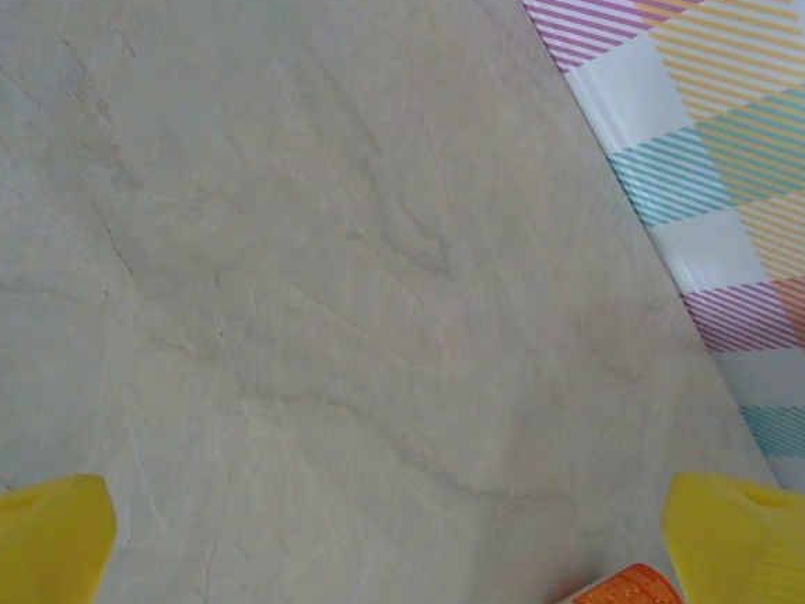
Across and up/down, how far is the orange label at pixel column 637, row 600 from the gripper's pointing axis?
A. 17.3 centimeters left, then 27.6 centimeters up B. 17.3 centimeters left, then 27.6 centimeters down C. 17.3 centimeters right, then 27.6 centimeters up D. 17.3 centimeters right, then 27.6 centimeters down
D

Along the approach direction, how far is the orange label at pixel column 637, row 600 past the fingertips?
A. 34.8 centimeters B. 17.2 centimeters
B

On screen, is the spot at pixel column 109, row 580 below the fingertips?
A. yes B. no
A

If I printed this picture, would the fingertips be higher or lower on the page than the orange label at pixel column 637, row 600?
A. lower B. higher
B

